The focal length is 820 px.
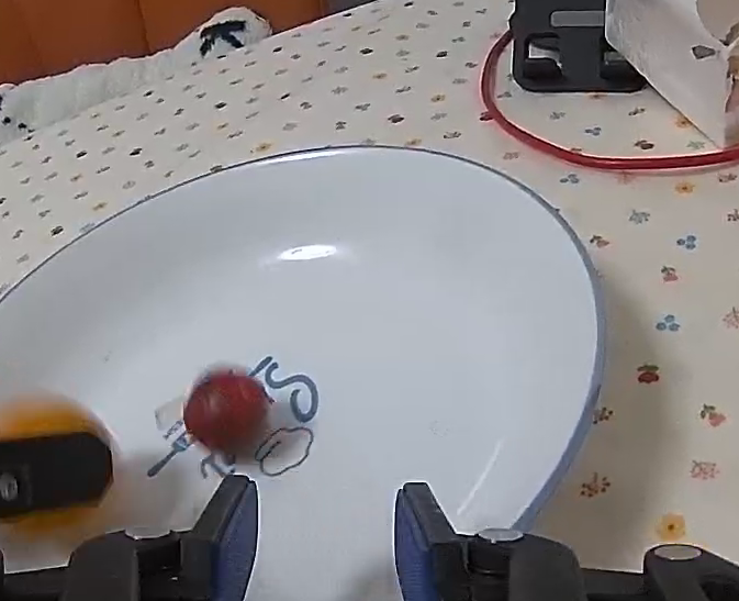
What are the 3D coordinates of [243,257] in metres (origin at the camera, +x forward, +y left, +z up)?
(0.296, 0.046, 0.016)

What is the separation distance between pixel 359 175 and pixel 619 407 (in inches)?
4.77

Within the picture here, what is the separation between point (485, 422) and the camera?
0.214 m

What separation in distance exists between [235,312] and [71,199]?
0.605 feet

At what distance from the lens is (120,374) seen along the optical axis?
27.6 cm

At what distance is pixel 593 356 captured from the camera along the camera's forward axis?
18.5 cm

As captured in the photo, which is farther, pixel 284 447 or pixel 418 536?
pixel 284 447

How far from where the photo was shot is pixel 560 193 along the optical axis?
31.0 centimetres

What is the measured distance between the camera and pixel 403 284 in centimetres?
26.9

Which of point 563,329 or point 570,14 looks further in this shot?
point 570,14

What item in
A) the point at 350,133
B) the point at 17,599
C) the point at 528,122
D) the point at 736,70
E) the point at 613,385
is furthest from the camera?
the point at 350,133

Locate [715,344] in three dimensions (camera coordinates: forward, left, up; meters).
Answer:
(0.230, -0.103, -0.013)

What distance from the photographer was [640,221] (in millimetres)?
284

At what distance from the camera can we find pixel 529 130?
34.9 cm

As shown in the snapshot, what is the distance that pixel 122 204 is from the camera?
1.305 ft

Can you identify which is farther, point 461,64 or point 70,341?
point 461,64

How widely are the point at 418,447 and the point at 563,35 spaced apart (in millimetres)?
240

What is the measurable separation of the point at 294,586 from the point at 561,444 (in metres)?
0.078

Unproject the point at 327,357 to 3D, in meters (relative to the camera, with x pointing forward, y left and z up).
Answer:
(0.260, 0.013, -0.018)

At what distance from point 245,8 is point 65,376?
1.771 ft

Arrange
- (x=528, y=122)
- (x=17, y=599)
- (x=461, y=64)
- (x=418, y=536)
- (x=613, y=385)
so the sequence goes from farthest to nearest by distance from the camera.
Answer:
1. (x=461, y=64)
2. (x=528, y=122)
3. (x=613, y=385)
4. (x=418, y=536)
5. (x=17, y=599)

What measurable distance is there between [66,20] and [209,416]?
733 mm

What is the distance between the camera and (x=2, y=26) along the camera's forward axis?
31.58 inches
